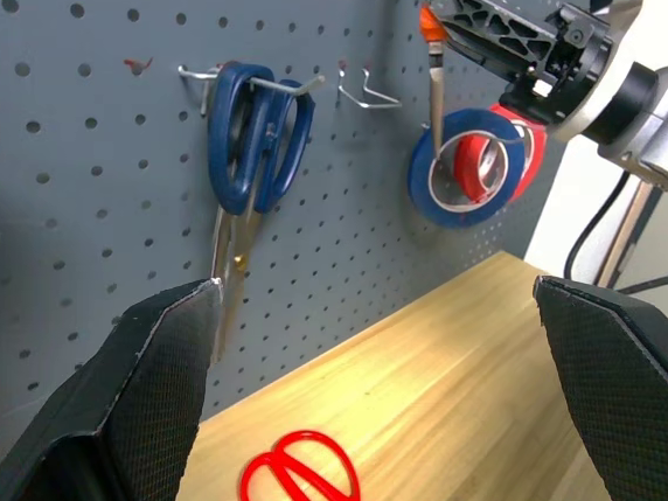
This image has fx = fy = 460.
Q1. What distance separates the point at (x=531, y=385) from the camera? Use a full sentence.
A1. The point at (x=531, y=385) appears at a camera distance of 47.5 cm.

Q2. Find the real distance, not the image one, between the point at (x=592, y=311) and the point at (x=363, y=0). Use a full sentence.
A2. The segment joining the point at (x=592, y=311) and the point at (x=363, y=0) has a length of 30.8 cm.

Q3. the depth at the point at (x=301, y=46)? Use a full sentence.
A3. Along the camera's viewing axis, the point at (x=301, y=46) is 30.5 cm out.

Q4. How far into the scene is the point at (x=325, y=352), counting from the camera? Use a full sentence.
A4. The point at (x=325, y=352) has a depth from the camera of 48.9 cm.

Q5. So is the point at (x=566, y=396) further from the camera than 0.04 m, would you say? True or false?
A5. True.

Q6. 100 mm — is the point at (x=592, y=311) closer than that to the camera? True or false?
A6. True.

